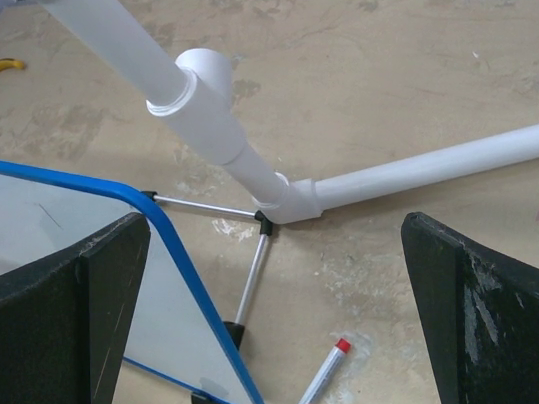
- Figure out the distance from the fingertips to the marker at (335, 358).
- ~20.1 cm
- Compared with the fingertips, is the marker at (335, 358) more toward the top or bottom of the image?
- bottom
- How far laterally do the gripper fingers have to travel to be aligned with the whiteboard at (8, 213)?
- left: 15.6 cm
